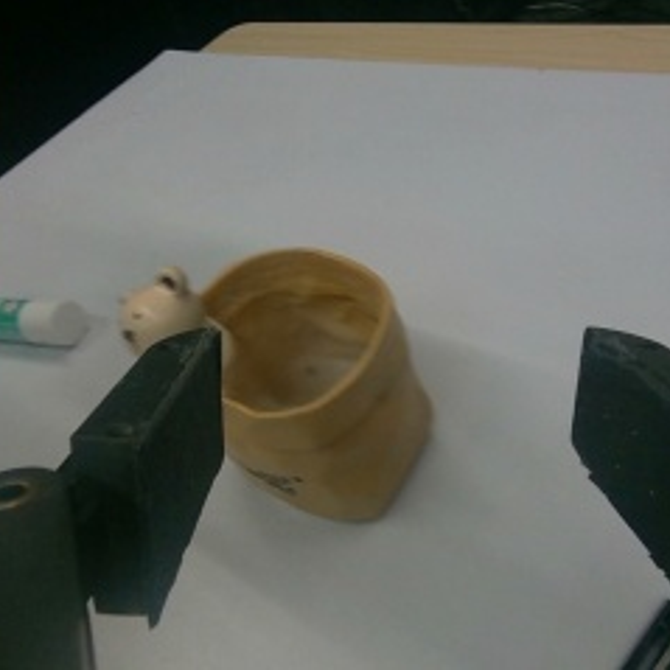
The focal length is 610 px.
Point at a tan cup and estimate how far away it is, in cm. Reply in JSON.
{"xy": [326, 402], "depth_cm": 16.9}
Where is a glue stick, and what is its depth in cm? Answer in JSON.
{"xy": [21, 320], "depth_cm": 33.5}
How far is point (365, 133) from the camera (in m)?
0.40
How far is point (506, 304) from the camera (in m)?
0.27
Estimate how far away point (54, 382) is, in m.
0.33
